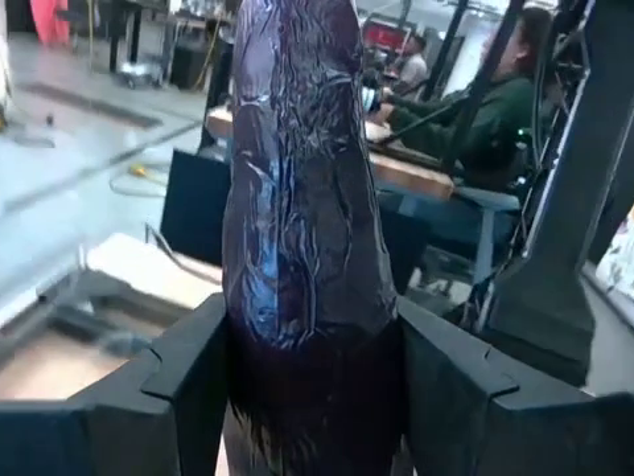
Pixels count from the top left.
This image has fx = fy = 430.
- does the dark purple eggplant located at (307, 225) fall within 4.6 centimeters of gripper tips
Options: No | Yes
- Yes
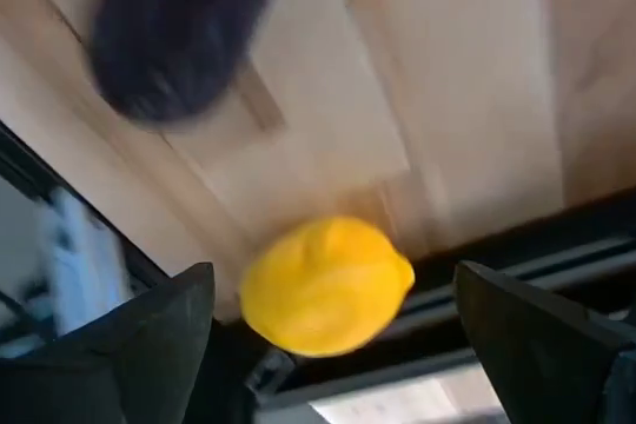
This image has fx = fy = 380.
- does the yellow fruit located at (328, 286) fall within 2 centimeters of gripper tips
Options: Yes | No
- No
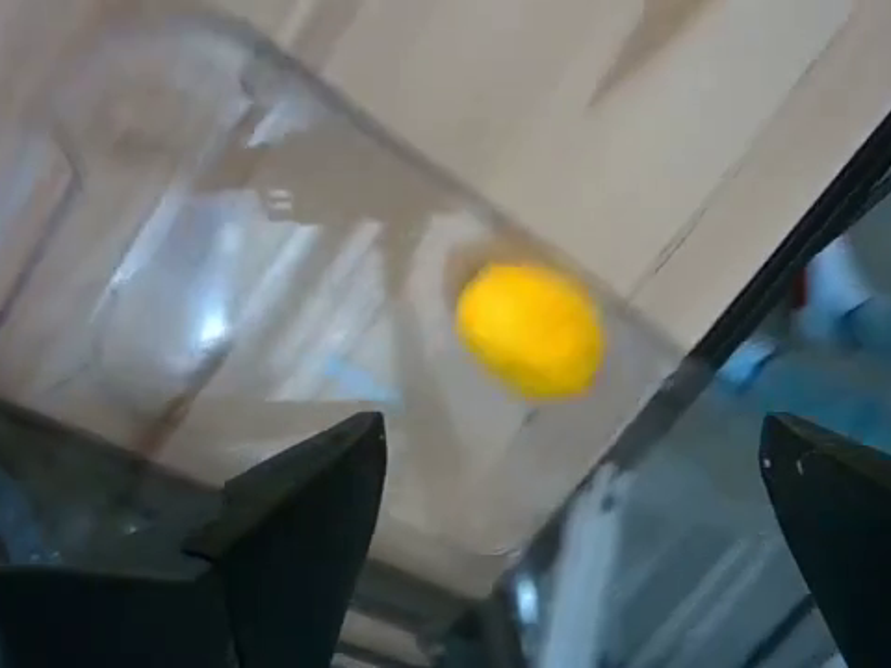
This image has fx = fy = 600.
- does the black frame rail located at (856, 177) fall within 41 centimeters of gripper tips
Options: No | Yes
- Yes
